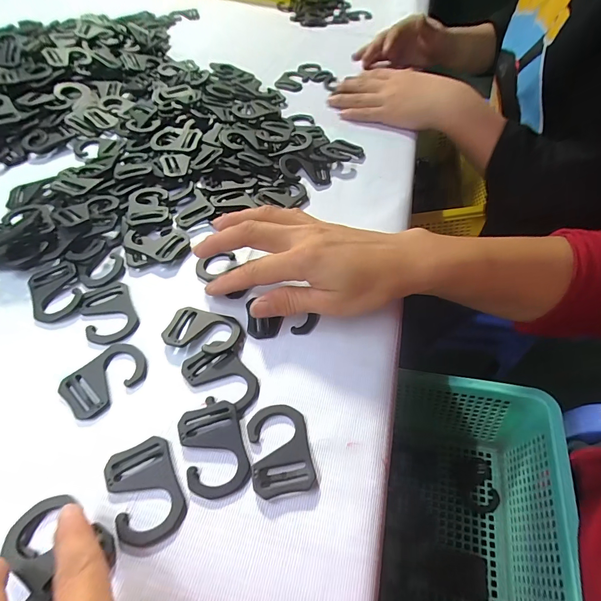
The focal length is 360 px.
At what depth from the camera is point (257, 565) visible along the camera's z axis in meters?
0.18

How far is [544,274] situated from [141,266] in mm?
305

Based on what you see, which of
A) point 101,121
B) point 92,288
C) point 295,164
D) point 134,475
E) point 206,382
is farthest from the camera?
point 101,121

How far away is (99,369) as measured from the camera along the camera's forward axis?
23.1 cm

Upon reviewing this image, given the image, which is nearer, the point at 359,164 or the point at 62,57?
the point at 359,164

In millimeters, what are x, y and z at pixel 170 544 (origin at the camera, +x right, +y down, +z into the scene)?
(-66, 123, 181)

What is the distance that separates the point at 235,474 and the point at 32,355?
0.16 meters

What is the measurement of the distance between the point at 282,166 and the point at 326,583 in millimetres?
318

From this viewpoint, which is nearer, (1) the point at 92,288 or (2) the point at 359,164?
(1) the point at 92,288

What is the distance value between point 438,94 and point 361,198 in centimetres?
17.0

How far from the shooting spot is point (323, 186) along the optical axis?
35.2cm

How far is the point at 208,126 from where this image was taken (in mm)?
385

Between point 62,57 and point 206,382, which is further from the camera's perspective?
point 62,57

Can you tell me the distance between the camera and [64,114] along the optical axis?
0.38 meters

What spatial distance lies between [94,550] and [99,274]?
19.4cm

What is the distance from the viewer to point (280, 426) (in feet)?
0.71

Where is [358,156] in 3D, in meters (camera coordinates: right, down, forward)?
(0.061, -0.153, 0.381)

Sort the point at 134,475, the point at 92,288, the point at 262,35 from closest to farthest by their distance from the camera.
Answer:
the point at 134,475
the point at 92,288
the point at 262,35

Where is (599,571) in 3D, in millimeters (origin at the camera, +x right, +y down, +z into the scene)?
(187, 170, 225)

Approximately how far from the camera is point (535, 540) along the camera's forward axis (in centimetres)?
30.5

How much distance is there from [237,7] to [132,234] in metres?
0.67

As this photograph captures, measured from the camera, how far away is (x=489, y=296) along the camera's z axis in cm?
27.0

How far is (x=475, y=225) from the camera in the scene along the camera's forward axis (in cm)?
49.4
